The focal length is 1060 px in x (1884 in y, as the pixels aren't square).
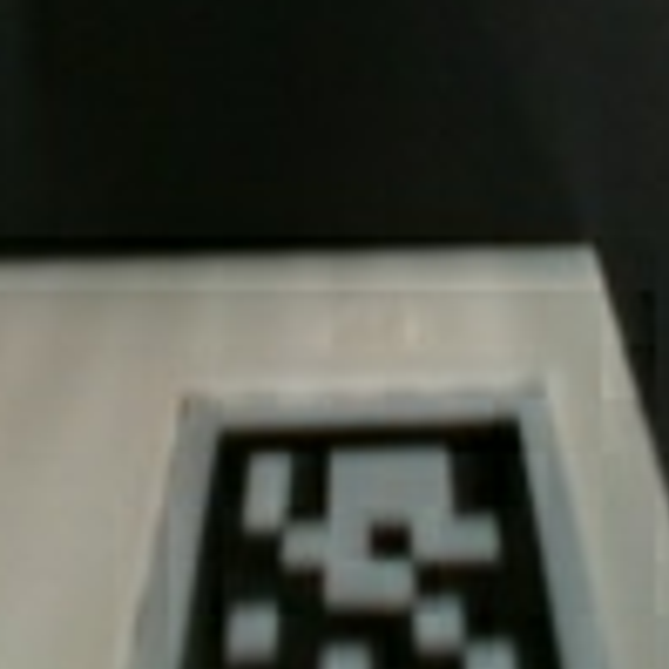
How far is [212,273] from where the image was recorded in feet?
0.279

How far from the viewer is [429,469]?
0.069 meters

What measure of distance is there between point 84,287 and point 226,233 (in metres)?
0.011

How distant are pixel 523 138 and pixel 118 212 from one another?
3.2cm

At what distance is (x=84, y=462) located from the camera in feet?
0.229

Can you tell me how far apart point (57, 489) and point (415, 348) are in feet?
0.083

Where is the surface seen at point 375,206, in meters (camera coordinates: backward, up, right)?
(-0.085, 0.006, 0.003)

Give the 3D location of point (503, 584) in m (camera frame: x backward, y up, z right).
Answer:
(-0.062, -0.008, 0.010)

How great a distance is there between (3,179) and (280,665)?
39 millimetres

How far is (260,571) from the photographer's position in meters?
0.063

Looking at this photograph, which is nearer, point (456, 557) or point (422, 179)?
point (456, 557)

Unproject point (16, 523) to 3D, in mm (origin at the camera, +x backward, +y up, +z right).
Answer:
(-66, -6, -19)

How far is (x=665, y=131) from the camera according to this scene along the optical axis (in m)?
0.082

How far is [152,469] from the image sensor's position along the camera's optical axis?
6.9 centimetres

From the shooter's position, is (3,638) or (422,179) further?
(422,179)

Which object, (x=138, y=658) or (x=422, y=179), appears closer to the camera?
(x=138, y=658)

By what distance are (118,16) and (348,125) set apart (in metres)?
0.018

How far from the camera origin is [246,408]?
7.3 cm

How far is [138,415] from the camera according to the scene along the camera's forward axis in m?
0.073

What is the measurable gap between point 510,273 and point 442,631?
0.028 metres

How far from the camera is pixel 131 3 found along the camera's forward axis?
0.268 ft
